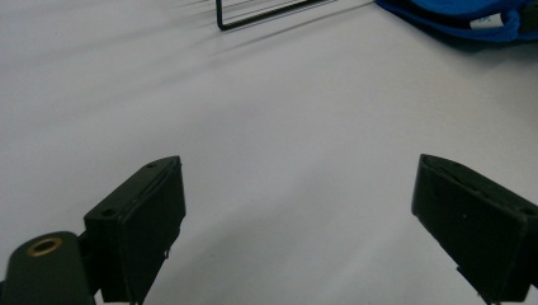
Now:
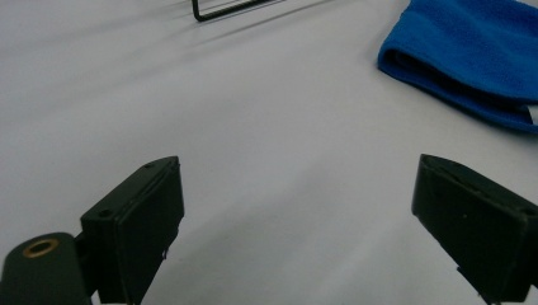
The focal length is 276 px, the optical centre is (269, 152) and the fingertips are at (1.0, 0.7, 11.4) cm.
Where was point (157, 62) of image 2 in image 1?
[182, 69]
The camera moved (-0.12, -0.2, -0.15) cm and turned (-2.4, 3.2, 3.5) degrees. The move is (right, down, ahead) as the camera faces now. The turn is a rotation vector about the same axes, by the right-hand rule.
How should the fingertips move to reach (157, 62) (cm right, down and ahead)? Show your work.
Same point in image 1: (182, 69)
Lens distortion: small
With the camera's turn undone = (182, 69) rotated by (2.4, -3.2, -3.5) degrees = (158, 61)
Shift in x = 158 - 157 = 1 px, too small to triangulate
Depth by eye ~ 18.9 cm
Right of the camera = (x - centre x) * depth / focal length = (157 - 269) * 18.9 / 276 = -7.7 cm
Down from the camera = (y - centre y) * depth / focal length = (62 - 152) * 18.9 / 276 = -6.2 cm
From the fingertips = (right, down, depth) - fingertips = (-7.7, -6.2, 18.9) - (1.0, 0.7, 11.4) = (-8.7, -6.9, 7.5) cm
Between the fingers? no
